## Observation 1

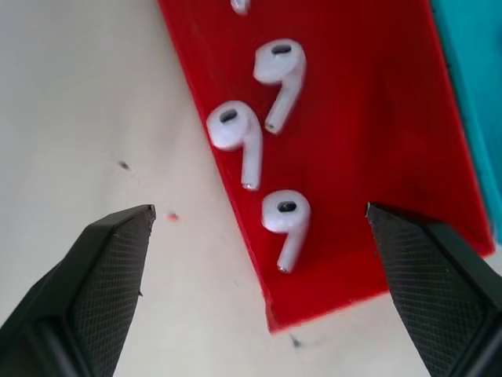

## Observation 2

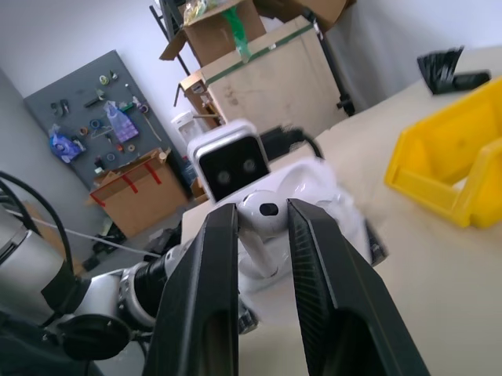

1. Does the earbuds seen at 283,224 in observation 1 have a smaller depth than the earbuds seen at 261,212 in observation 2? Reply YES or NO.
NO
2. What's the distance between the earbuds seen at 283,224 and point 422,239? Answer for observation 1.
roughly 0.06 m
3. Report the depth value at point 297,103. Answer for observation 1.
roughly 0.14 m
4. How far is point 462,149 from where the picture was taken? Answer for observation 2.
roughly 0.39 m
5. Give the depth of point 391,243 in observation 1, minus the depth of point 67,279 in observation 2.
-0.21 m
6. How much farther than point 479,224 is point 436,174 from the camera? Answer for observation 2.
roughly 0.10 m
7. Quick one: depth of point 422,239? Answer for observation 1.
roughly 0.07 m
